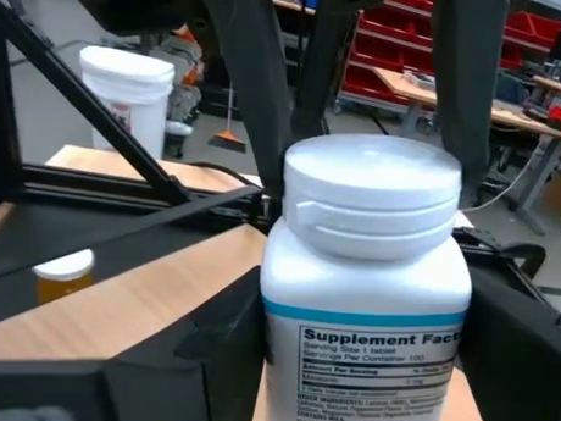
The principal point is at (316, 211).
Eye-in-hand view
Prompt: In millimeters, what are the coordinates of the blue label in a camera-aligned frame (x right, y down, z forward) whose origin is the gripper's fingertip point?
Response: (-19, 2, -25)

Prompt: so where's the white bottle relative to the camera? x, y, z please, in millimeters, axes x right, y down, z forward.
Response: (10, 13, 81)

